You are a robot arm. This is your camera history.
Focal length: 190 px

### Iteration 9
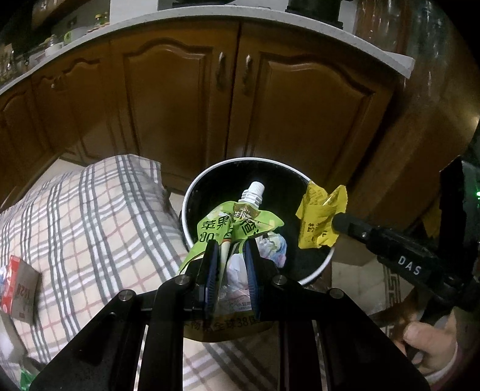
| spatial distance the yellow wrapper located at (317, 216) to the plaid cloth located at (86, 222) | 29.0 cm |
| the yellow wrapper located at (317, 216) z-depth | 16.8 cm |

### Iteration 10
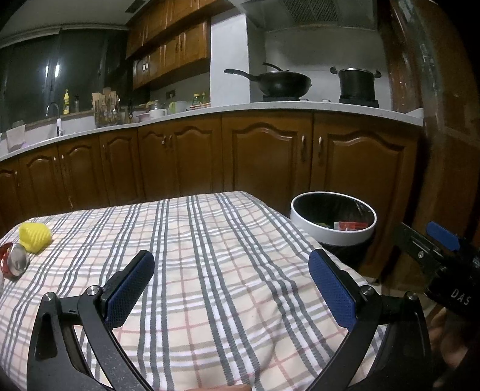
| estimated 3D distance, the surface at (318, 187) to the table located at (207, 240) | 57.9 cm |
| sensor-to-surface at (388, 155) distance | 53.6 cm |
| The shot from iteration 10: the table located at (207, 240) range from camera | 31.8 cm |
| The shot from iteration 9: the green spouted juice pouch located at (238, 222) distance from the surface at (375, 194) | 60.6 cm |
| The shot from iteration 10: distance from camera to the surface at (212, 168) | 102.1 cm |
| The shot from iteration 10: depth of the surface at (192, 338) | 14.3 cm |
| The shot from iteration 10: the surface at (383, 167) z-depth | 56.2 cm |
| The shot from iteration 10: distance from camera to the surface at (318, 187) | 73.9 cm |
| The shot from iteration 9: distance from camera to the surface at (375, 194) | 53.1 cm |
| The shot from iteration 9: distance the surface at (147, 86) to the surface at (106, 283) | 58.5 cm |
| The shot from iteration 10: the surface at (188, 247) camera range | 30.1 cm |
